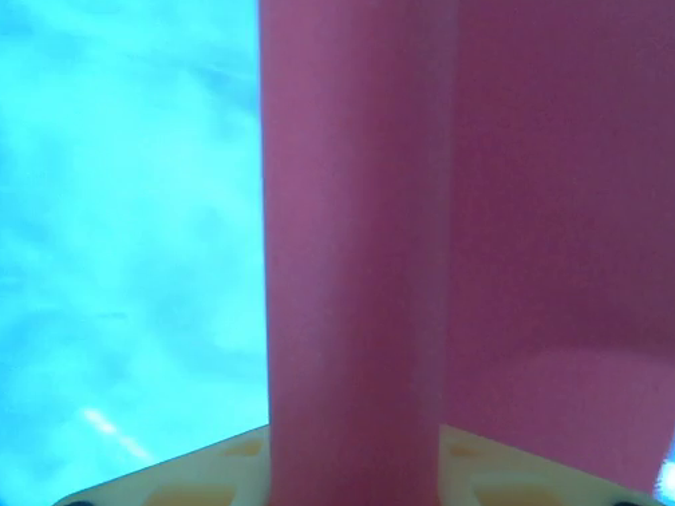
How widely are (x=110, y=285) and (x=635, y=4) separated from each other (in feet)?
0.598

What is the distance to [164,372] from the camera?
193 millimetres

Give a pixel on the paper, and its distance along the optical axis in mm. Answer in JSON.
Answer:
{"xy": [352, 229], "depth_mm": 54}

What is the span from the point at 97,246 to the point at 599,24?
17.4cm

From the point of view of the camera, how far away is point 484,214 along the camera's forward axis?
4.58 inches

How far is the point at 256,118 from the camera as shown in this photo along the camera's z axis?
14.5 cm

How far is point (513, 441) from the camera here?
0.125m

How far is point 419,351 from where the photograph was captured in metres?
0.058

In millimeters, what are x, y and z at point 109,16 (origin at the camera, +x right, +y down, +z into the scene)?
(-71, -74, 164)

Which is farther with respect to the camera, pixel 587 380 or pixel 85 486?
pixel 85 486

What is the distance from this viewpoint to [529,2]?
0.103m

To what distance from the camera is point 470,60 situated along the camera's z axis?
111 mm

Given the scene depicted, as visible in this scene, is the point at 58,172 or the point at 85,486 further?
the point at 85,486

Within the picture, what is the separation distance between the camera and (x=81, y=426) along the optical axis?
0.232 m

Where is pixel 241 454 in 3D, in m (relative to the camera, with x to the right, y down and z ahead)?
(-0.014, 0.030, 0.078)

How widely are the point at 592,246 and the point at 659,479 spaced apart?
0.054m

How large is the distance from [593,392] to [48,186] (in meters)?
0.196

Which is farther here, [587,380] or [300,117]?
[587,380]
